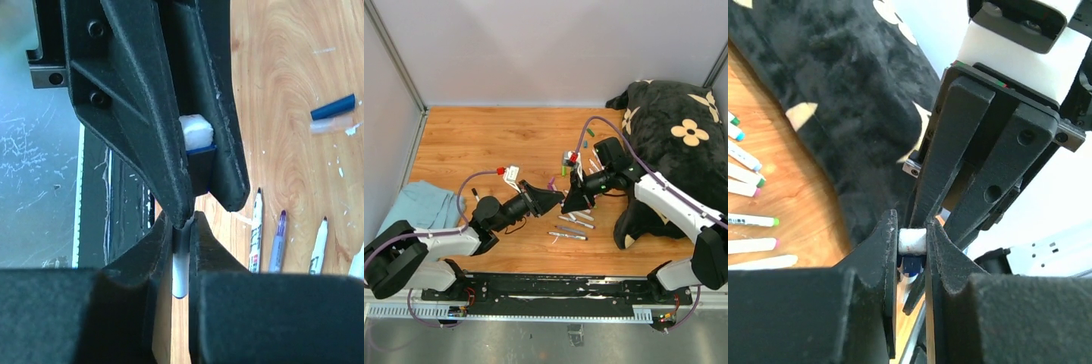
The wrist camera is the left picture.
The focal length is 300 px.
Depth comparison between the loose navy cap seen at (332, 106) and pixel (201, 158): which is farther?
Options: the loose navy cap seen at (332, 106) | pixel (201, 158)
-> the loose navy cap seen at (332, 106)
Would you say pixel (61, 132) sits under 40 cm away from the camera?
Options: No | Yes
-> No
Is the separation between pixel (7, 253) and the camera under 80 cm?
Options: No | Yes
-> Yes
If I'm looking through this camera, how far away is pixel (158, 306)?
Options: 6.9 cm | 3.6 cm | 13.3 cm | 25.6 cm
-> 6.9 cm
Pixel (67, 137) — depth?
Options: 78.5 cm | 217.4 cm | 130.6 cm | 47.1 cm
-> 47.1 cm
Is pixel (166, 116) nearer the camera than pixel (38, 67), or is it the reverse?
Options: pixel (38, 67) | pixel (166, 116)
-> pixel (166, 116)
